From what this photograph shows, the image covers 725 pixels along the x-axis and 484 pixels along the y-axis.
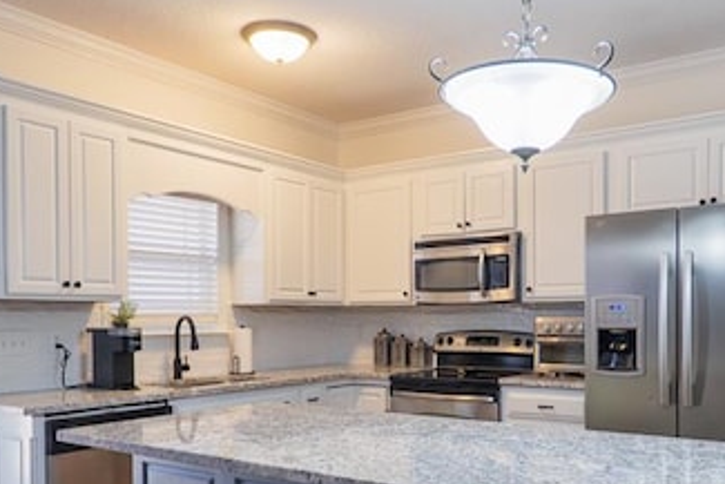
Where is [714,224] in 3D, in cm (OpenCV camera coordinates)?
(161, -8, 331)

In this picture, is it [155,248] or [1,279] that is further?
[155,248]

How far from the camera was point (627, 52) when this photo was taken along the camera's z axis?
422cm

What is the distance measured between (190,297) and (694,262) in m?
2.89

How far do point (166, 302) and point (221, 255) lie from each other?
530 mm

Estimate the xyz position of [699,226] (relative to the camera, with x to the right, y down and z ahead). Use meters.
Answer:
(1.56, -0.07, 3.34)

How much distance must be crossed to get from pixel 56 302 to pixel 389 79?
235cm

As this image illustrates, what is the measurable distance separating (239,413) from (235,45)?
89.6 inches

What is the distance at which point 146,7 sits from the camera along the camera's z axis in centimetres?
369

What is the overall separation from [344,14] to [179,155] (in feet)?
3.96

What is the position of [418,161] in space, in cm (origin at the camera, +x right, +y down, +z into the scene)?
(38, -51, 493)

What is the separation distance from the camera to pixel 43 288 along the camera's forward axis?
3.46 m

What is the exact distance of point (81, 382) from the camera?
3.81 metres

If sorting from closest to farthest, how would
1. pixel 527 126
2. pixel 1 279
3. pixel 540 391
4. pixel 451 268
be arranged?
1. pixel 527 126
2. pixel 1 279
3. pixel 540 391
4. pixel 451 268

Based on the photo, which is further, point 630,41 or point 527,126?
point 630,41

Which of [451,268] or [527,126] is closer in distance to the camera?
[527,126]

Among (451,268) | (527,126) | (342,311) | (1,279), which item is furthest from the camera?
(342,311)

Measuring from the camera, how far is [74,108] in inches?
144

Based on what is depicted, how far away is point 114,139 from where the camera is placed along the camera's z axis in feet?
12.5

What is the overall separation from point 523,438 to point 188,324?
9.21ft

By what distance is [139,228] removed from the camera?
4.33m

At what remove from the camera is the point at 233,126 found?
16.2ft

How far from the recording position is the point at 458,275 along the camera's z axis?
15.2 feet
